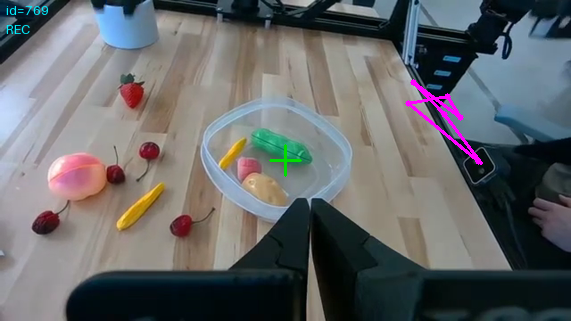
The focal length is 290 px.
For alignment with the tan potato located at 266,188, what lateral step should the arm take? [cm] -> Left by 3.7 cm
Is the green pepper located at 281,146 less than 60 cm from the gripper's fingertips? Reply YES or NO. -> YES
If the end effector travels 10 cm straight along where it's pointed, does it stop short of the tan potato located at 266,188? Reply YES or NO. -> YES
